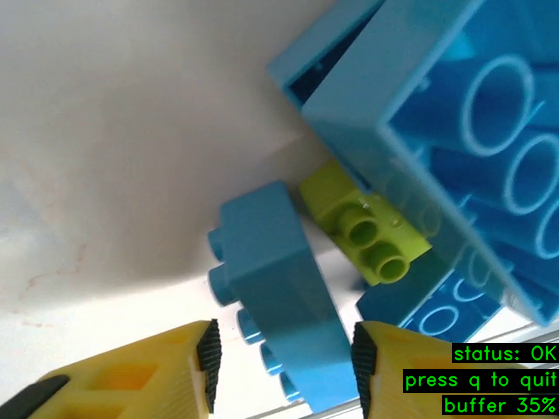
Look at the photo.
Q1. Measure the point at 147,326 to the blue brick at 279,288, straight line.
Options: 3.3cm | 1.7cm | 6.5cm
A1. 6.5cm

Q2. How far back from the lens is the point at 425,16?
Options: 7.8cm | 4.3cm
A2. 4.3cm

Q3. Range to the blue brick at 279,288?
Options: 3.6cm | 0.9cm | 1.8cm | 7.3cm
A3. 7.3cm

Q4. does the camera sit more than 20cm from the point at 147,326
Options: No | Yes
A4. No

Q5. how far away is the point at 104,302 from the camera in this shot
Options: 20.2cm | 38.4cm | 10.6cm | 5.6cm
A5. 10.6cm

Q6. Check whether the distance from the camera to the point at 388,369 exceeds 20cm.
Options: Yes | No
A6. No

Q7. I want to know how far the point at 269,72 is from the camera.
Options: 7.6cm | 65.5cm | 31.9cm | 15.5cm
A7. 7.6cm

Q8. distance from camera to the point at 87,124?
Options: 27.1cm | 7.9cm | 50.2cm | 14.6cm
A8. 7.9cm

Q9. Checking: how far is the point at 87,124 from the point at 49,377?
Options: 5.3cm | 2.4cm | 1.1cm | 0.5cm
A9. 5.3cm

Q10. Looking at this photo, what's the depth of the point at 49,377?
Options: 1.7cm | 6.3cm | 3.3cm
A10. 6.3cm

